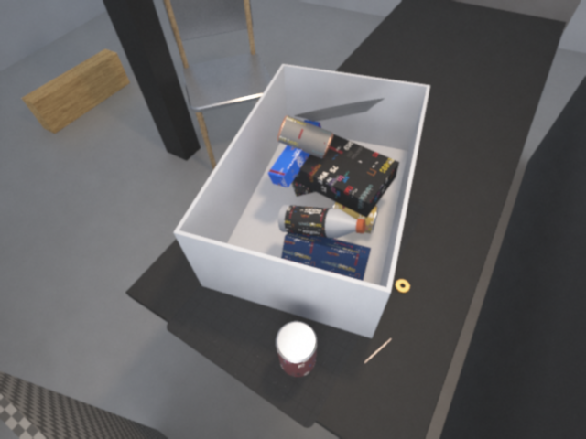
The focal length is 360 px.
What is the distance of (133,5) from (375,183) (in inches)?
53.54

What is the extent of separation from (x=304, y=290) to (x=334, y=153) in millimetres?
374

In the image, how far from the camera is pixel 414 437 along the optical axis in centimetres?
64.2

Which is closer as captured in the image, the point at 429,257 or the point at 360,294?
the point at 360,294

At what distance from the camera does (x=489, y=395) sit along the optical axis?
3.259 feet

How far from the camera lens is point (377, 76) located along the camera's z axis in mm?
1331

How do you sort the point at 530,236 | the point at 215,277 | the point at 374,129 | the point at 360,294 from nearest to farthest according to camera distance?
the point at 360,294, the point at 215,277, the point at 374,129, the point at 530,236

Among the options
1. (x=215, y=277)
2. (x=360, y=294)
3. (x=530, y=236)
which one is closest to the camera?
(x=360, y=294)

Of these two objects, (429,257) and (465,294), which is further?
(429,257)

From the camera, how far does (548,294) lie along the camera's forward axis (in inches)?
35.91

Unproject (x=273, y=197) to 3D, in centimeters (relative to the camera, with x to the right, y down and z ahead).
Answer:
(-5.5, -6.2, 99.1)

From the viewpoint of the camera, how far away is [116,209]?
6.467ft

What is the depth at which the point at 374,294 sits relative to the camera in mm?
597

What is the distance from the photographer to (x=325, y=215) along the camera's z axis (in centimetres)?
72.9

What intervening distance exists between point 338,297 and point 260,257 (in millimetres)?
161

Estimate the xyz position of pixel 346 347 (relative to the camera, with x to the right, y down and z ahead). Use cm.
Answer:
(11.1, 26.5, 74.2)

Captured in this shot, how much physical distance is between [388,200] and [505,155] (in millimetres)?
405

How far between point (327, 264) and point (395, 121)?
50.2 cm

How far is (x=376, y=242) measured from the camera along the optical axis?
0.888 metres

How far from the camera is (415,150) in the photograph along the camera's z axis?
2.524ft

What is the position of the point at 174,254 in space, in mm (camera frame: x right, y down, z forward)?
(-297, 88, 895)

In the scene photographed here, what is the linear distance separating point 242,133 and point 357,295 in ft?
1.502
